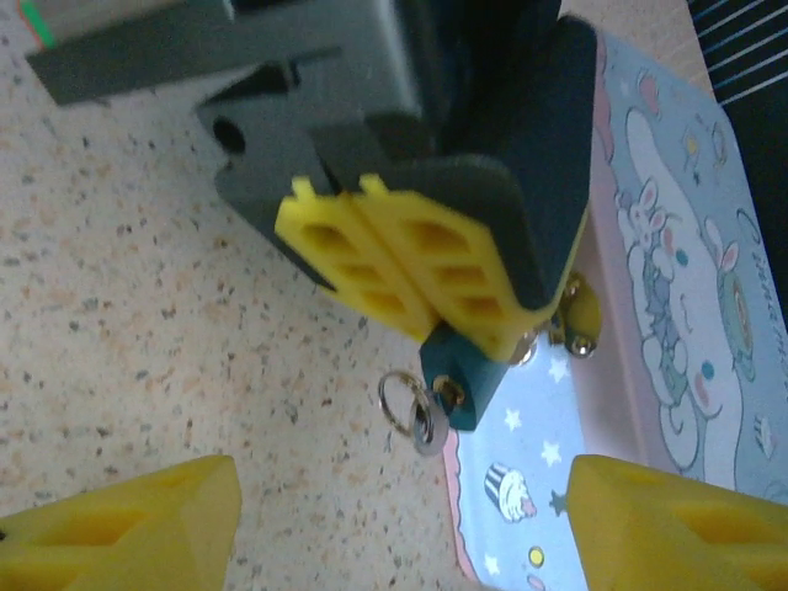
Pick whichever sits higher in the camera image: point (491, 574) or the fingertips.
the fingertips
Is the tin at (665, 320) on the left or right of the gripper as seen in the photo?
right
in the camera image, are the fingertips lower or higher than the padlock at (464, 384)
lower
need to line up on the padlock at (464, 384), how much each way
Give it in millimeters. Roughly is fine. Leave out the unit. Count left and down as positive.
[-13, -11]
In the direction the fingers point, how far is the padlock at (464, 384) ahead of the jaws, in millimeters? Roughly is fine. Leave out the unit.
15
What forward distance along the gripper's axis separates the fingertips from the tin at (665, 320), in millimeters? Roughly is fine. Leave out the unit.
49
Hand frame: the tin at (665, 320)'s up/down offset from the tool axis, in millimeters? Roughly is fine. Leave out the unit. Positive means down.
-8
